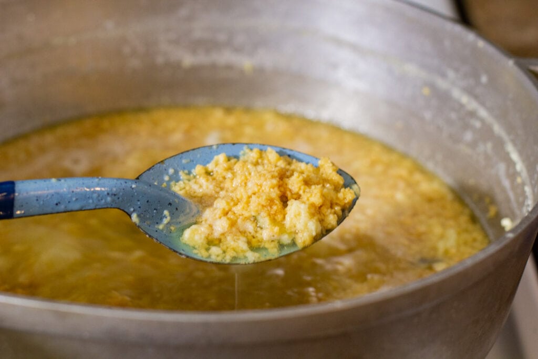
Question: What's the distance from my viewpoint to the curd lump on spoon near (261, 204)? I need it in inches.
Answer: 15.6 inches.

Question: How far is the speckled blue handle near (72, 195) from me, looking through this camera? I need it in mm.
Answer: 394 millimetres.

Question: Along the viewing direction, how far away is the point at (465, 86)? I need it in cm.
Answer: 50.0 centimetres.

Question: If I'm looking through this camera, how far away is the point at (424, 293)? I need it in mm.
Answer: 323 millimetres.

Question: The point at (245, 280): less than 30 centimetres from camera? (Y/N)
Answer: N.

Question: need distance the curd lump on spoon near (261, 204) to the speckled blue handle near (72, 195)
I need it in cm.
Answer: 8.0 centimetres.

